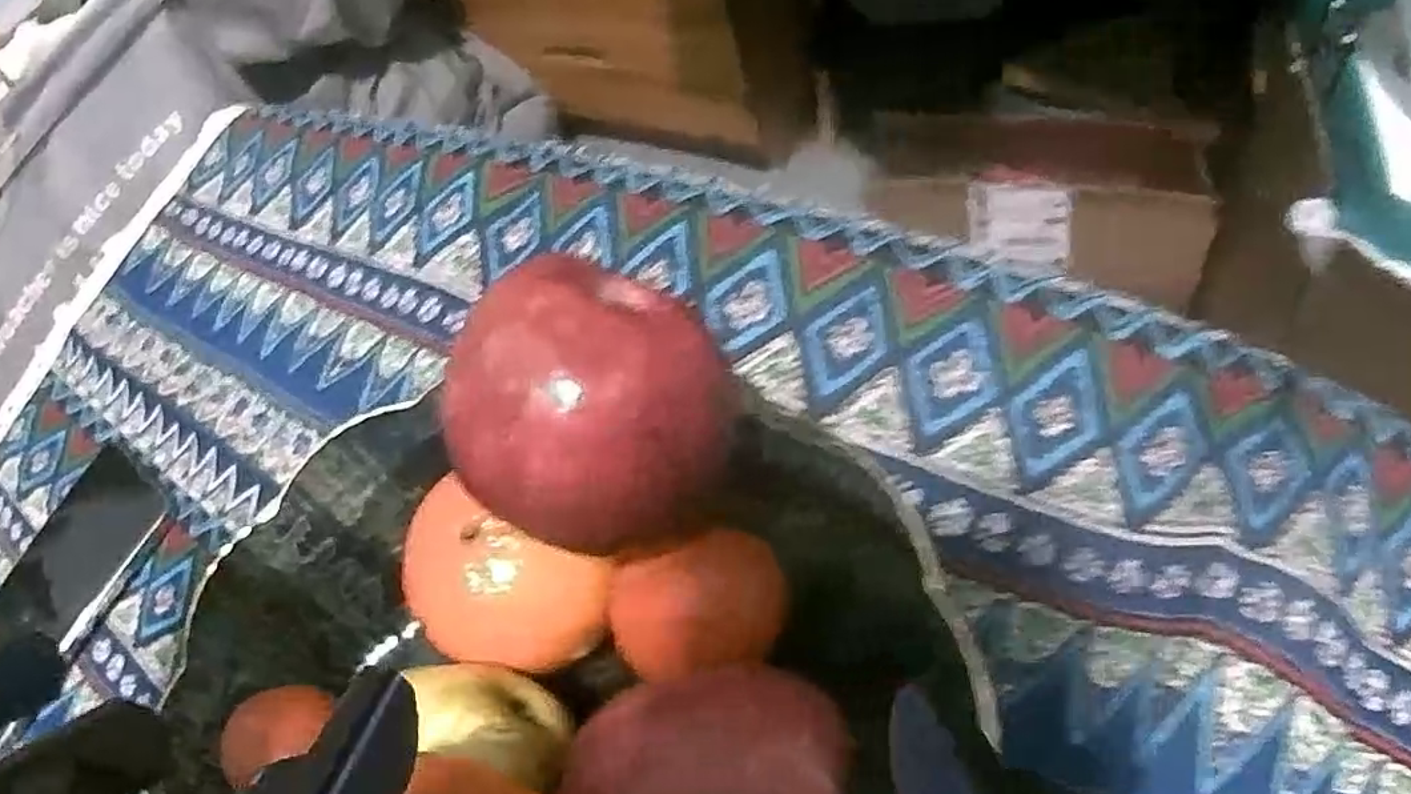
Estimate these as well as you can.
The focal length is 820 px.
- What's the grasp width for the large dark red apple @ [590, 406] in mm?
- ~68 millimeters.
- Need the closer of the orange @ [486, 593] and the large dark red apple @ [590, 406] to the camera.
- The large dark red apple.
